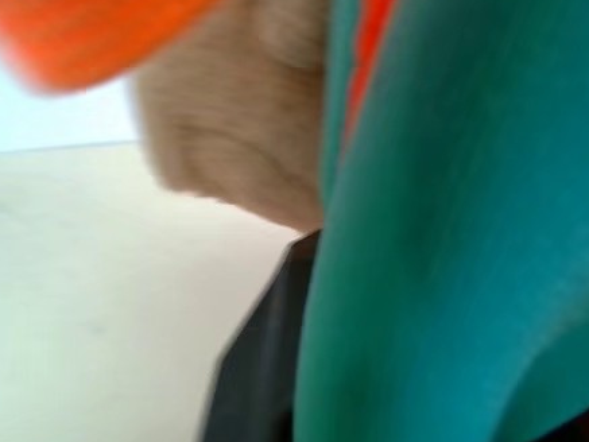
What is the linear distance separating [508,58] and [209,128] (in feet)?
0.196

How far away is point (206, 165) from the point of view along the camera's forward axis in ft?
0.335

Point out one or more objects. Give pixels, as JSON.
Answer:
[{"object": "teal strap", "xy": [492, 231]}]

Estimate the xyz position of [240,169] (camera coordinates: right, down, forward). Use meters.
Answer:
(-0.010, -0.010, 0.101)

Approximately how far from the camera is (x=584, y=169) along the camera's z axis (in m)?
0.049

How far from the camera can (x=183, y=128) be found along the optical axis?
3.87 inches

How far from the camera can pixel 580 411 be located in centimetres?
5.8

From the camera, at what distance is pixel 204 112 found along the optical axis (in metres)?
0.095

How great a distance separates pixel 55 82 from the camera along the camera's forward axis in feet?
0.328

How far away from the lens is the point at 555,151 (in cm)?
4.9

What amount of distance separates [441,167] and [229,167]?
0.187 ft

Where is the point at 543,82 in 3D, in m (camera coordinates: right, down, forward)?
(0.023, -0.013, 0.048)

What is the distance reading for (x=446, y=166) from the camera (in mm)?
51
